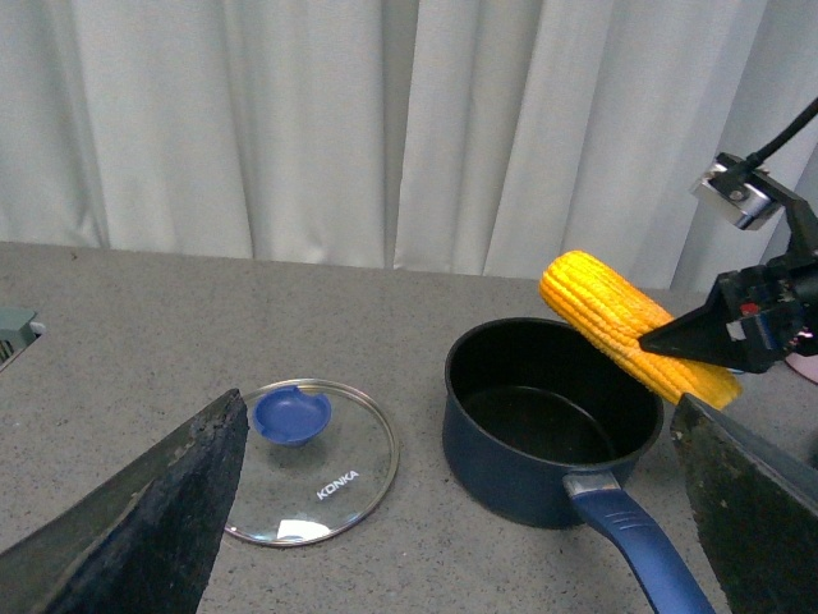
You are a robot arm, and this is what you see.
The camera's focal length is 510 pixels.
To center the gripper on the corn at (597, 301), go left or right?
right
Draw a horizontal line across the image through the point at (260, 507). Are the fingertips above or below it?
above
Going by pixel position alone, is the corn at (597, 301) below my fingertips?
no
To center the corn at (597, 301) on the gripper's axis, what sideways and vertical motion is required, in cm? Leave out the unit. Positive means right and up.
(12.1, -10.1)
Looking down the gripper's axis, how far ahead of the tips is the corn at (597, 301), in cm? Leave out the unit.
23.0
